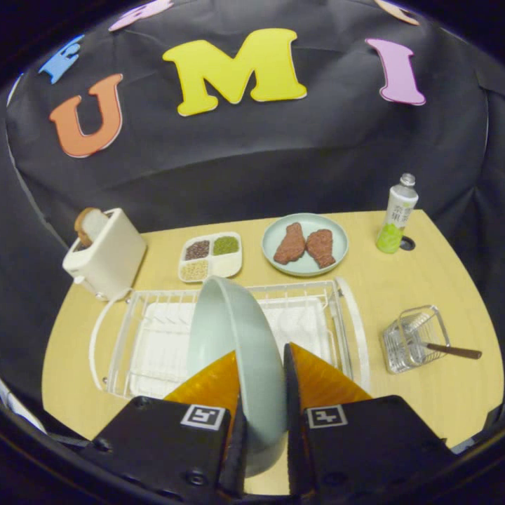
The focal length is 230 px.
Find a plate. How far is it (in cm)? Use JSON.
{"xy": [303, 267], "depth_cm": 50.5}
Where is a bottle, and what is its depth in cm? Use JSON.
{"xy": [402, 195], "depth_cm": 38.5}
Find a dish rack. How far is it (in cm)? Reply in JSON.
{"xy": [300, 306], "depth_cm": 42.5}
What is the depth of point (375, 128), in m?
0.499
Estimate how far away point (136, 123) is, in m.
0.434
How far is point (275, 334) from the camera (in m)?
0.386
